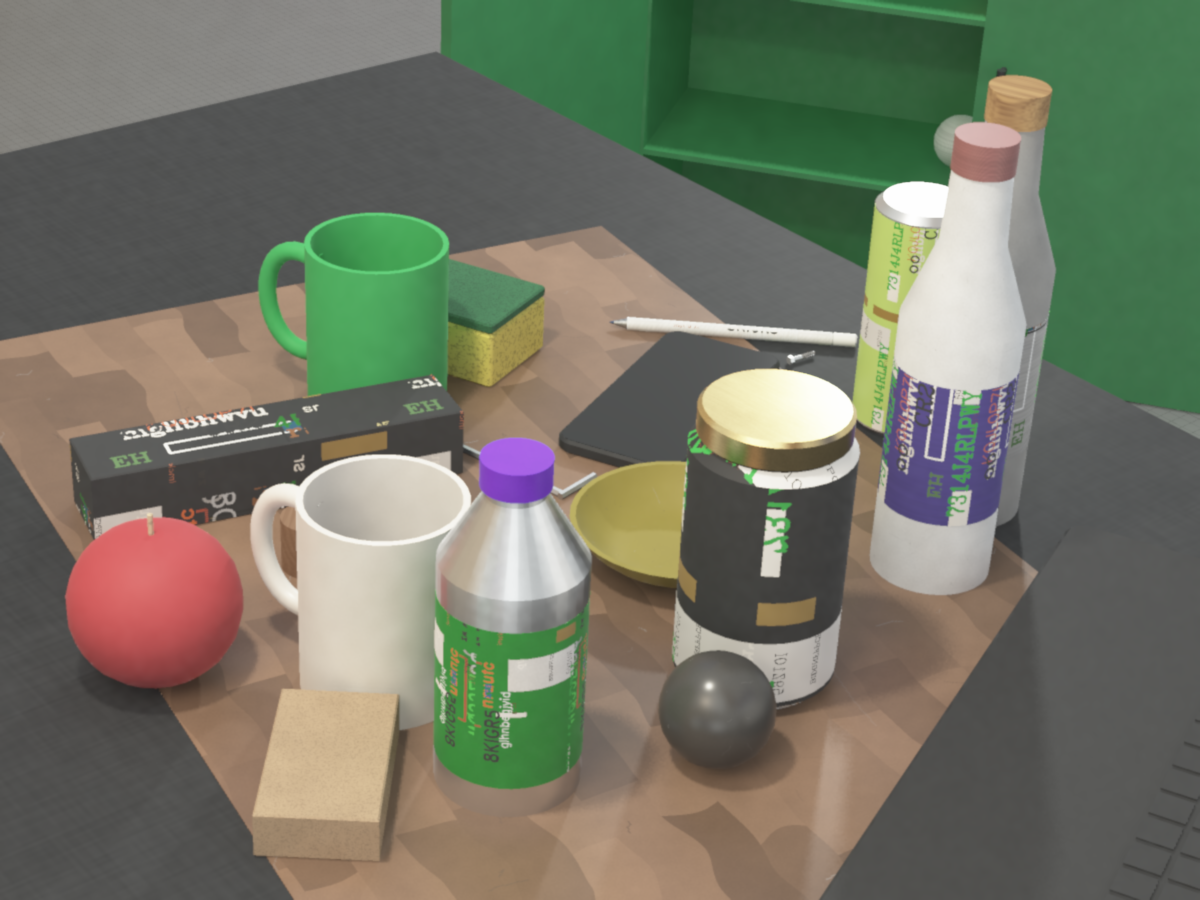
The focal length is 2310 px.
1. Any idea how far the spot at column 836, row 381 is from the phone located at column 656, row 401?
116 mm
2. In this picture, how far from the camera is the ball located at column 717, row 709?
983 mm
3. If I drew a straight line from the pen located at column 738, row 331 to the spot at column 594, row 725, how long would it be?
392 mm
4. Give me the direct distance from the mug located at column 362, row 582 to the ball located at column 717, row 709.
161 mm
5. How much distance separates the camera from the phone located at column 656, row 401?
1284 mm
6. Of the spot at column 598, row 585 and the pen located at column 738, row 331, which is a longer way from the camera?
the pen located at column 738, row 331
